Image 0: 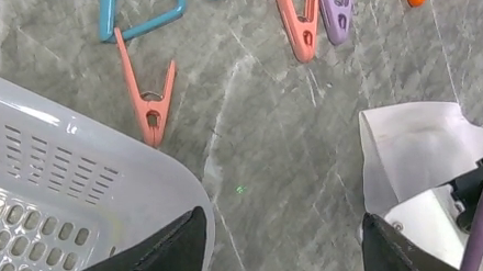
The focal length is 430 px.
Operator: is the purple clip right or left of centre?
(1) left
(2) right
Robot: (2) right
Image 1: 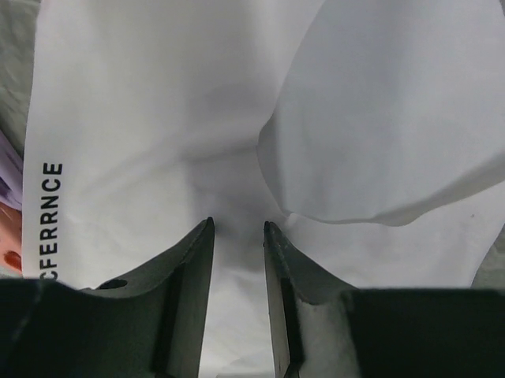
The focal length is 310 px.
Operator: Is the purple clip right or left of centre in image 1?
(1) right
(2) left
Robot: (2) left
